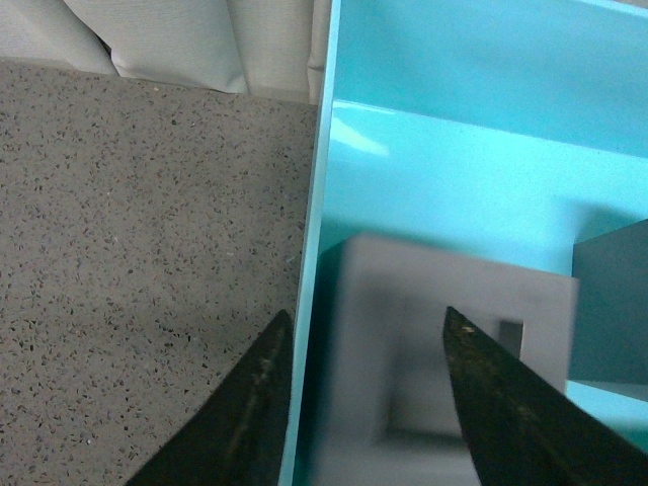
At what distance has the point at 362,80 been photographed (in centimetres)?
24.6

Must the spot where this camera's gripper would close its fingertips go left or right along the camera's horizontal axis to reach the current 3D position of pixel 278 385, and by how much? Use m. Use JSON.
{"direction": "left", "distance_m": 0.019}

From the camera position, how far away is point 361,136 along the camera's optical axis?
0.864 feet

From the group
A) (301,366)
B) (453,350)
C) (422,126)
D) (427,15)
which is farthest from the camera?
(422,126)

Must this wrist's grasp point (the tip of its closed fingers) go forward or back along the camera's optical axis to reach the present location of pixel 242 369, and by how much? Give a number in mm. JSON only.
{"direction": "back", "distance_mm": 24}

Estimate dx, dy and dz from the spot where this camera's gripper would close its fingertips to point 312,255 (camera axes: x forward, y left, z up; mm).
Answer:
(30, 14, 16)

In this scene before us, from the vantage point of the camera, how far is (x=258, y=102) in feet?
0.86

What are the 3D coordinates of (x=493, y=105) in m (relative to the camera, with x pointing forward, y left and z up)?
(0.257, -0.109, 0.092)

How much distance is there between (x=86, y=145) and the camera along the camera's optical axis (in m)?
0.23

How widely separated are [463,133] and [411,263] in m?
0.16

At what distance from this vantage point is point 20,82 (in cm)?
23.9

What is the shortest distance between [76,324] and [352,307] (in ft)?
0.50

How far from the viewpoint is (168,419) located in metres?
0.20

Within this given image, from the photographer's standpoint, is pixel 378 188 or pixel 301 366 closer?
pixel 301 366

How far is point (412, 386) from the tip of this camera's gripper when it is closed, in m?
0.06

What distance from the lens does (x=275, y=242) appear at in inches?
9.34

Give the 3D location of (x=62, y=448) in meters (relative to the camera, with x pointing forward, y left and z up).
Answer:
(0.192, 0.125, -0.095)

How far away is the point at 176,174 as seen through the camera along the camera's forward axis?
23.9cm

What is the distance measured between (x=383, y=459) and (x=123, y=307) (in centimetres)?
15.4

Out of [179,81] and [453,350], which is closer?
[453,350]

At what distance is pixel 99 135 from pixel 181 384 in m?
0.15

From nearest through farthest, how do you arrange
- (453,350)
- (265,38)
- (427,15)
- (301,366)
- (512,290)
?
(453,350) → (301,366) → (512,290) → (427,15) → (265,38)

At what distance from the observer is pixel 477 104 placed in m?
0.26

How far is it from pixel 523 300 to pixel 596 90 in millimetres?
158

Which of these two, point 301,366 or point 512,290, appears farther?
point 512,290

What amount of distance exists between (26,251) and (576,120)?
34.0 centimetres

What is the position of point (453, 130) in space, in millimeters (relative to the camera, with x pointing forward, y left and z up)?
(275, -88, 82)
